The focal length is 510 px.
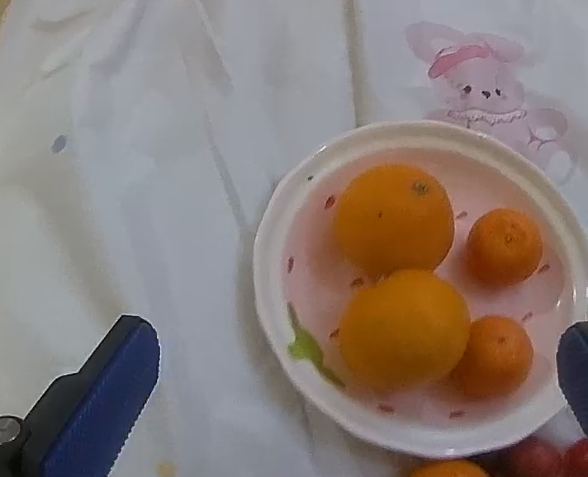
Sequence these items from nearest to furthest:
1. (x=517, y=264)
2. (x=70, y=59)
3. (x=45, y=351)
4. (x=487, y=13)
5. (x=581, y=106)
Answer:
(x=45, y=351) < (x=517, y=264) < (x=70, y=59) < (x=581, y=106) < (x=487, y=13)

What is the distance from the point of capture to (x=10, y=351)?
0.775ft

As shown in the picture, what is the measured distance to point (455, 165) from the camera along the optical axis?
1.003 feet

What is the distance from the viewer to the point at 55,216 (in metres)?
0.260

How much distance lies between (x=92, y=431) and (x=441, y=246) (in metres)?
0.207

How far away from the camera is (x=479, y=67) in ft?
1.132

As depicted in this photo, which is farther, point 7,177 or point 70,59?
point 70,59

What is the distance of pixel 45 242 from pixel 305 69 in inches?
7.91

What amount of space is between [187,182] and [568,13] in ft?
1.167

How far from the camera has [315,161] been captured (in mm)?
288

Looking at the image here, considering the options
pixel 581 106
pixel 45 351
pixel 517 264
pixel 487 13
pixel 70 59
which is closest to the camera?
pixel 45 351

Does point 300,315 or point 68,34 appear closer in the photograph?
point 300,315

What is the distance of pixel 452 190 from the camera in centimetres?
30.8

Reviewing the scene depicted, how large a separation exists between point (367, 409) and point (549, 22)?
34.8cm

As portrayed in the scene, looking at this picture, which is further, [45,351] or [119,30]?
[119,30]

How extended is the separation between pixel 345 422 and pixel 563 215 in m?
0.183

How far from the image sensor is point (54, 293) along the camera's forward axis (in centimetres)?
24.7

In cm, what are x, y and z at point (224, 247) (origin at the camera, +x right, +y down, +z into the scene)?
(-3.8, 0.5, 27.3)

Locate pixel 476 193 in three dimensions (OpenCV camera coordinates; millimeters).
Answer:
(114, -27, 305)

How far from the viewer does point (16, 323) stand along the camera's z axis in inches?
9.52

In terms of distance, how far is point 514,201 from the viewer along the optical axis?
298 millimetres

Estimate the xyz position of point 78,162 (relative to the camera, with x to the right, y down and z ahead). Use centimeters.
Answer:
(-12.0, -3.9, 26.2)

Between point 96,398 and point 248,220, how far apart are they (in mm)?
197
